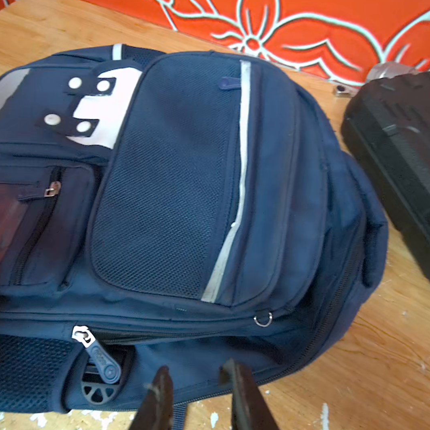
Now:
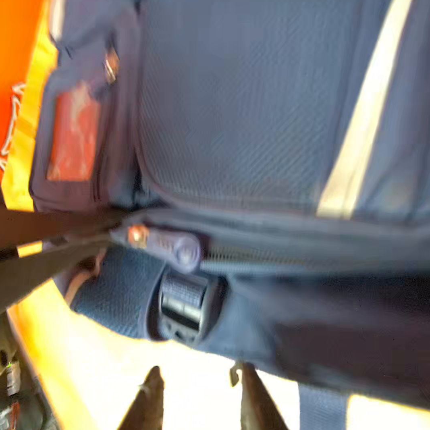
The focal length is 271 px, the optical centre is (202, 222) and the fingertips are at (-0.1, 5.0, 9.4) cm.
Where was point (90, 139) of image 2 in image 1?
[4, 230]
